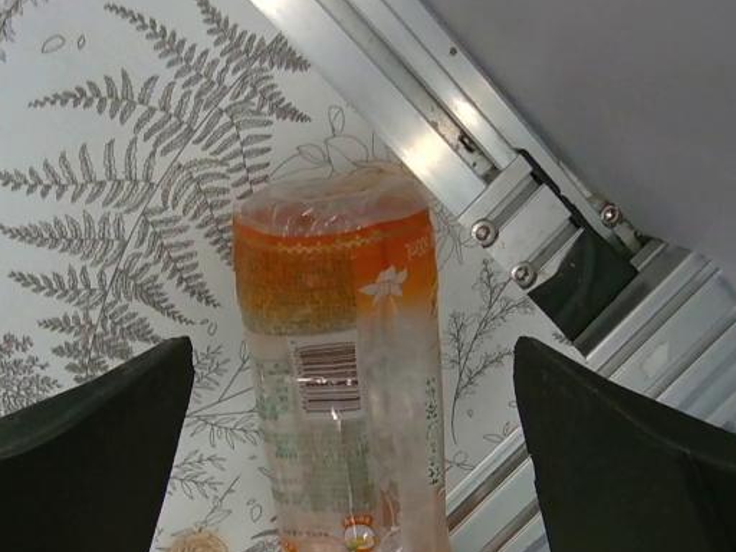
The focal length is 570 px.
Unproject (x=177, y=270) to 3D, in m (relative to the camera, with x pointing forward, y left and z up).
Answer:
(0.217, 0.074, 0.002)

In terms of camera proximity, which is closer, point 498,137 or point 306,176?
point 306,176

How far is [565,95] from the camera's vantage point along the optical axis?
22.0 centimetres

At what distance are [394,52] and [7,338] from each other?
18.8 cm

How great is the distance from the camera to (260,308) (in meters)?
0.176

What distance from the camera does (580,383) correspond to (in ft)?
0.354

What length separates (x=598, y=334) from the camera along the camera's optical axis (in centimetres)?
27.1

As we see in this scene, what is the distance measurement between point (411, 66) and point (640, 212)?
12.9 centimetres

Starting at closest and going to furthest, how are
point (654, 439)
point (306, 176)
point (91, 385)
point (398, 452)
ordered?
1. point (654, 439)
2. point (91, 385)
3. point (398, 452)
4. point (306, 176)

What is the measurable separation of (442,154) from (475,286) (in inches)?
2.29

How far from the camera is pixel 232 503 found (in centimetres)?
24.8

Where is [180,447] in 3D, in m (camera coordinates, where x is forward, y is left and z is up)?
(0.236, 0.079, -0.073)

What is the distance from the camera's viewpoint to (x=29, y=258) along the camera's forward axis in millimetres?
205

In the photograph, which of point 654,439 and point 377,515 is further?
point 377,515

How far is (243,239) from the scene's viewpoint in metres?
0.177

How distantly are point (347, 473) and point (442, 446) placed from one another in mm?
37

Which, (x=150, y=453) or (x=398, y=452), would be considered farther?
(x=398, y=452)

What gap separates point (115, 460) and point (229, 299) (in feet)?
0.413

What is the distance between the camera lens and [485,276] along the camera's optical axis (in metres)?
0.243

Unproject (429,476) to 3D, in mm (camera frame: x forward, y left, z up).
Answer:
(204, -22, -72)

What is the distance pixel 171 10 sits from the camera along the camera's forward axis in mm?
193

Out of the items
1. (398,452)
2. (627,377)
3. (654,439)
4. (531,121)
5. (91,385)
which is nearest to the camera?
(654,439)

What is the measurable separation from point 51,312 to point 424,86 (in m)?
0.173
